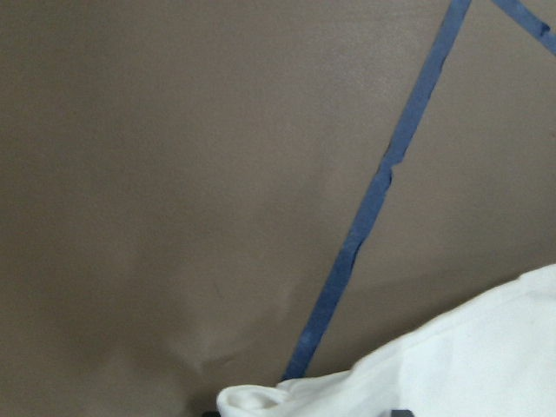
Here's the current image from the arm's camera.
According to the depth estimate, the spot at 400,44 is 0.184 m from the camera.
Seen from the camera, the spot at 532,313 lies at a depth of 0.209 m.
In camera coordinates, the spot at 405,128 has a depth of 0.188 m.
